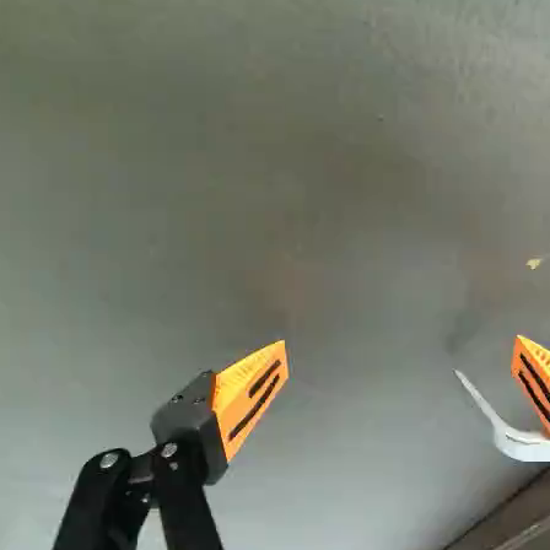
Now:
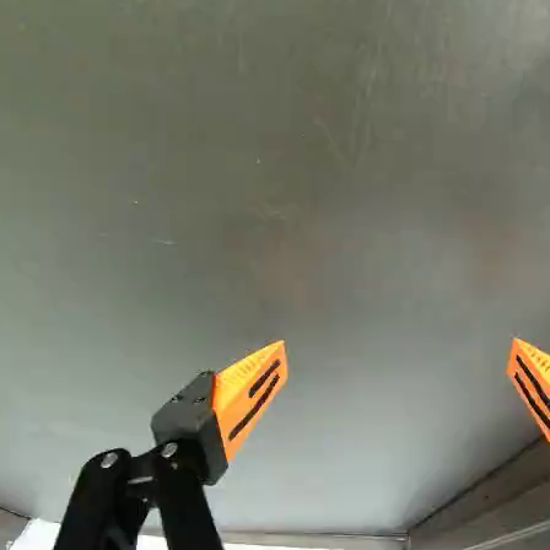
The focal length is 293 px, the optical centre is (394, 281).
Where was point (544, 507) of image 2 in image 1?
[484, 542]
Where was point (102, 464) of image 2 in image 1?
on the gripper
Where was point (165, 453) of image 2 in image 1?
on the gripper
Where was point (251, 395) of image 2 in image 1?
on the gripper
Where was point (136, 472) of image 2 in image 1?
on the gripper
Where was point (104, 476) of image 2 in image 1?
on the gripper
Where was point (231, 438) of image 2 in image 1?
on the gripper
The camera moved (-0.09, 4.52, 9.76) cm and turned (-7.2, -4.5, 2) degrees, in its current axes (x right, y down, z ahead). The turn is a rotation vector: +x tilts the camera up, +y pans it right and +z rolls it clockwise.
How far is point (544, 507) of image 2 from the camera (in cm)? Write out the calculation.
Match in image 1: (484, 542)
Lens distortion: small
With the camera's turn undone = (484, 542) rotated by (7.2, 4.5, -2) degrees = (508, 485)
Parallax in x = 508 − 544 = -36 px
Pixels from centre = 508 − 394 = 114 px
Depth = (focal length × move right − pixels from centre × move ahead) ÷ parallax = (293 × (-0.09) − 114 × 9.76) ÷ (-36) = (-26.37 − 1112.64) ÷ (-36) = -1139.01 ÷ (-36) = 31.6 cm
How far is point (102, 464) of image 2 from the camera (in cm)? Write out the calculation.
Match in image 1: it moves with the camera, so can't triangulate
Estimated depth ≈ 9.6 cm
